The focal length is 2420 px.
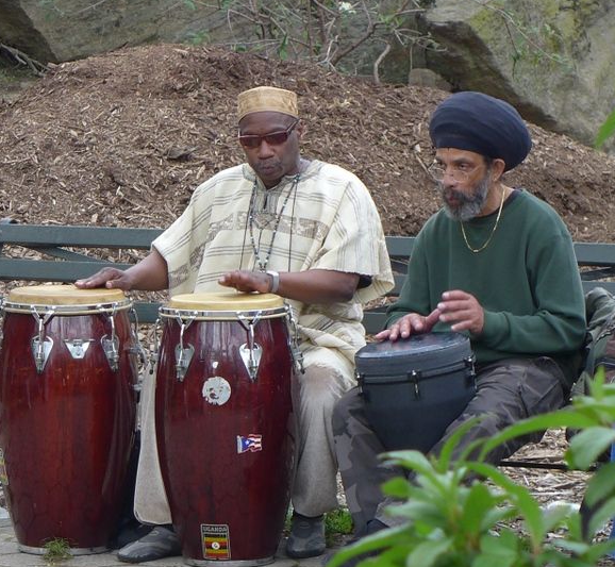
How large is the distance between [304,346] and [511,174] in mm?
6542

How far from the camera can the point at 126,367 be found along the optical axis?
8.16 metres

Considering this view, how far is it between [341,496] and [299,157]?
147 cm

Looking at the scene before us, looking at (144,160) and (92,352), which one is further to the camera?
(144,160)

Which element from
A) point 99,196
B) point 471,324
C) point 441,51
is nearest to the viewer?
point 471,324

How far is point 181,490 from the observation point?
773 cm

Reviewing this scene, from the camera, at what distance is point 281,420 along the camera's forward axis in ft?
25.1

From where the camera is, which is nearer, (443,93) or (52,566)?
(52,566)

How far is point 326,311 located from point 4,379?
1.18m

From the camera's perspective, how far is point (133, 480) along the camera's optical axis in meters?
8.46

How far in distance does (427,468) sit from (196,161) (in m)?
12.5

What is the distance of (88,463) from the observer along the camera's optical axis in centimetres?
800

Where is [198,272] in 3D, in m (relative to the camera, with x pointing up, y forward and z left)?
(0.04, 8.87, 0.40)

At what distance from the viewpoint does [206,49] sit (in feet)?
53.0

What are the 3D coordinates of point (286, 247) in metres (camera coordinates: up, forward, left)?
(0.13, 8.53, 0.07)

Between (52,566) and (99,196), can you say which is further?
(99,196)

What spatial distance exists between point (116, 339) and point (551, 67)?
392 inches

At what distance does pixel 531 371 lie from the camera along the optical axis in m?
7.57

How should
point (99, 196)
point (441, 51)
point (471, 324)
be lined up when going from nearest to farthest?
1. point (471, 324)
2. point (99, 196)
3. point (441, 51)

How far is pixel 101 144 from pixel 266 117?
6301mm

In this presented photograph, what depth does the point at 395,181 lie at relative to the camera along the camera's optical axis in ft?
47.4

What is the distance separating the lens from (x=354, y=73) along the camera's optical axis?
57.6ft

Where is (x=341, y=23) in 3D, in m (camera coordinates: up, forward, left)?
(1.85, 17.25, -0.24)
